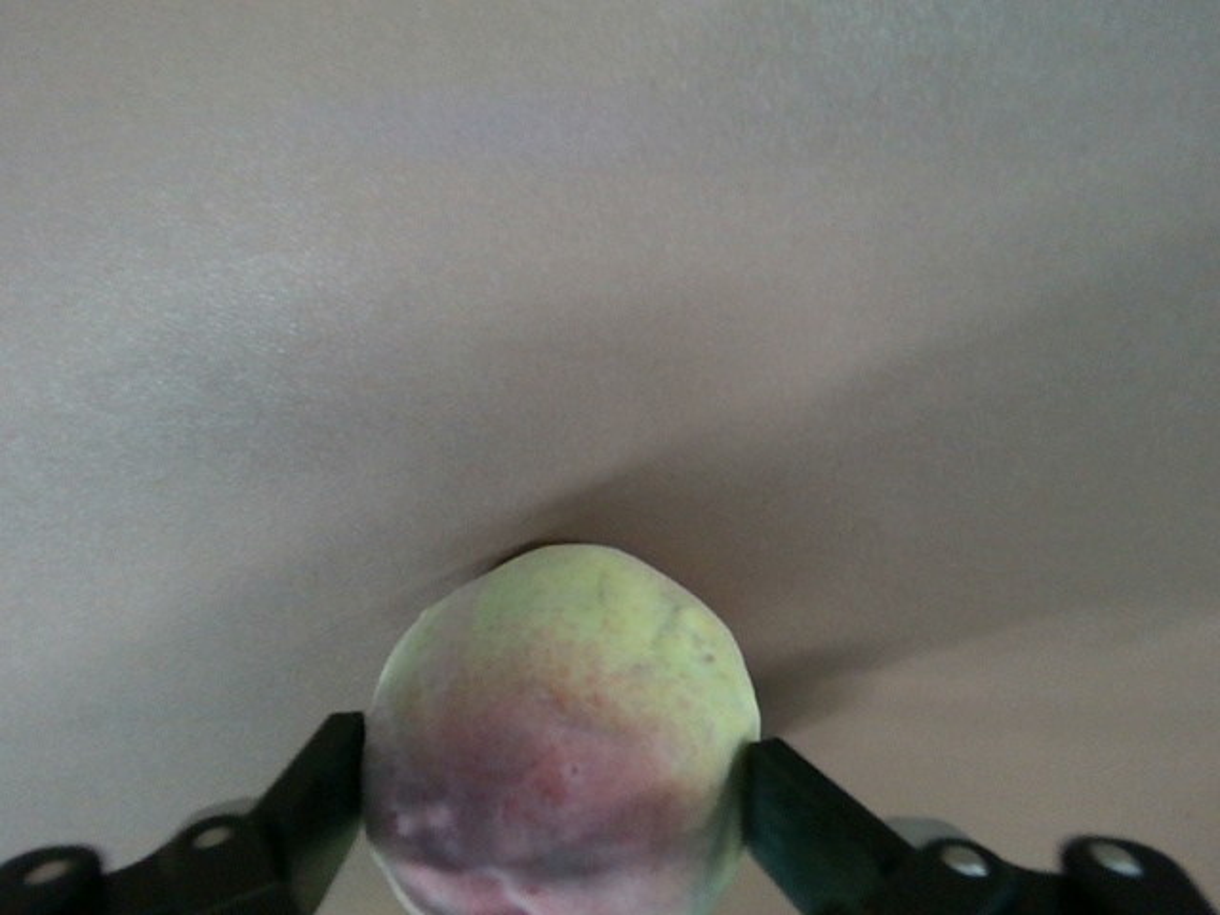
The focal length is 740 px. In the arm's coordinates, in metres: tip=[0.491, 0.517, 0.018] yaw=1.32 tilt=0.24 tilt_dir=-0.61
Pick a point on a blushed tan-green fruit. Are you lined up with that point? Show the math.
Blushed tan-green fruit: pixel (565, 710)
Where the gripper would land: (574, 687)
Error right in the image ≈ 0.004 m
Error up in the image ≈ 0.029 m, after correcting for the viewing angle (in raw pixels, the point is below the landing spot)
Image right, in the arm's axes = (cos(yaw), sin(yaw)) = (cos(1.32), sin(1.32)) = (0.248, 0.969)
Image up, in the arm's axes = (-sin(yaw), cos(yaw)) = (-0.969, 0.248)
Move = error right × image right + error up × image up = 0.004 × (0.248, 0.969) + 0.029 × (-0.969, 0.248) = (-0.027, 0.011) m
New position = tip + move = (0.491, 0.517) + (-0.027, 0.011) = (0.464, 0.528) m
Length of the move = √((-0.027)² + 0.011²) = 0.029 m
Lined up (within 0.02 m)? 0.029 ≥ 0.02, so no
